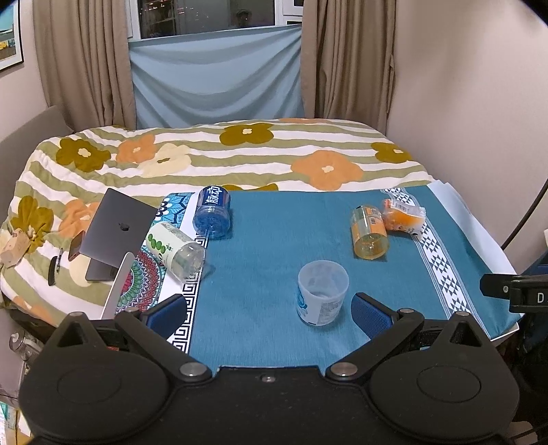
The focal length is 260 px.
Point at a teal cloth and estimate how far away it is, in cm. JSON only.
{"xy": [281, 239], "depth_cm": 45.4}
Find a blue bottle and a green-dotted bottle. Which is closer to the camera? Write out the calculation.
Blue bottle: pixel (212, 212), depth ~ 42.3 cm
Green-dotted bottle: pixel (174, 250), depth ~ 35.9 cm
Depths: 35.9 < 42.3
Answer: green-dotted bottle
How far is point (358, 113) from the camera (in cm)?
149.3
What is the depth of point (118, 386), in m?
0.047
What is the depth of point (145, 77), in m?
1.279
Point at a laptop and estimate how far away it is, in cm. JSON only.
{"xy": [116, 232], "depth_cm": 64.9}
